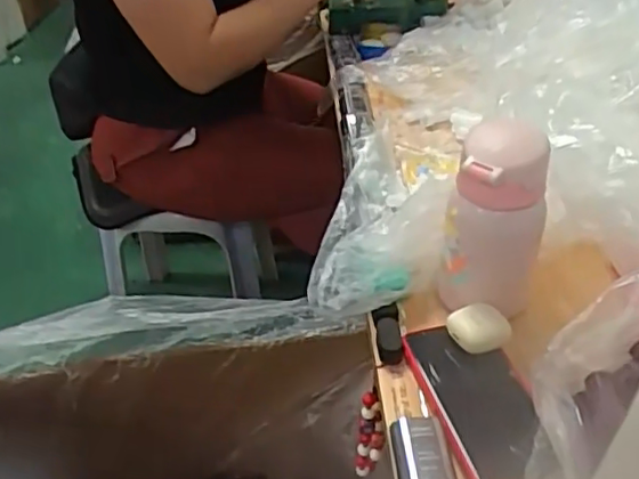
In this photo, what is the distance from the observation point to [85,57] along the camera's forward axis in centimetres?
105.9

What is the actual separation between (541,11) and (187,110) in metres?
0.523

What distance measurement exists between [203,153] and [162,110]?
96 mm

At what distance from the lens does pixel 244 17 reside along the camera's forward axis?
0.991 metres

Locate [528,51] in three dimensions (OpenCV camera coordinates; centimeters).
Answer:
(24.3, -21.8, 80.6)

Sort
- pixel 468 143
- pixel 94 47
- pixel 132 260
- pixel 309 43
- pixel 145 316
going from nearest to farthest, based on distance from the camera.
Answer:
1. pixel 468 143
2. pixel 145 316
3. pixel 94 47
4. pixel 309 43
5. pixel 132 260

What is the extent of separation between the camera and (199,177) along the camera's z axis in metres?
1.117

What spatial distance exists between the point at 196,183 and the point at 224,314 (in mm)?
418

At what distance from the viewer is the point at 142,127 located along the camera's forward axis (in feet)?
3.579

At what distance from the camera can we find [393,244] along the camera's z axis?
1.985 ft

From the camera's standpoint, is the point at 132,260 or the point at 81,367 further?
the point at 132,260

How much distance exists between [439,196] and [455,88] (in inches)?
11.81

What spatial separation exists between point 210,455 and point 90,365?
23.5 cm

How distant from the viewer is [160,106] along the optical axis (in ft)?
3.433

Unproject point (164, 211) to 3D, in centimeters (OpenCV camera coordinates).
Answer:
(-26.5, -4.8, 116.3)

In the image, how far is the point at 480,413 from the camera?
68.8cm

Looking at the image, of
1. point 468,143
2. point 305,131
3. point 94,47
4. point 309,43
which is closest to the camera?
point 468,143

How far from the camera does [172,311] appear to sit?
0.735 meters

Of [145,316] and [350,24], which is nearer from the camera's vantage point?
[145,316]

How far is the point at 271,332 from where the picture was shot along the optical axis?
75.2 cm

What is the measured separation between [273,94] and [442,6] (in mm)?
314

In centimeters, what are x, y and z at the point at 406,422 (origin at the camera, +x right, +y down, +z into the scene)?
(6.4, 13.5, 50.7)

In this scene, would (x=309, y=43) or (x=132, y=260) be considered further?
(x=132, y=260)
